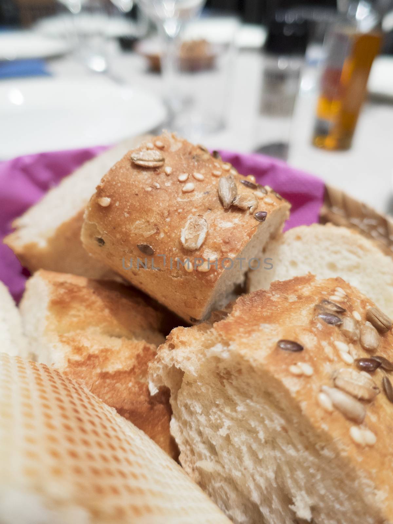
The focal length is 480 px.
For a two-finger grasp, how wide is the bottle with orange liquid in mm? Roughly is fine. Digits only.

56

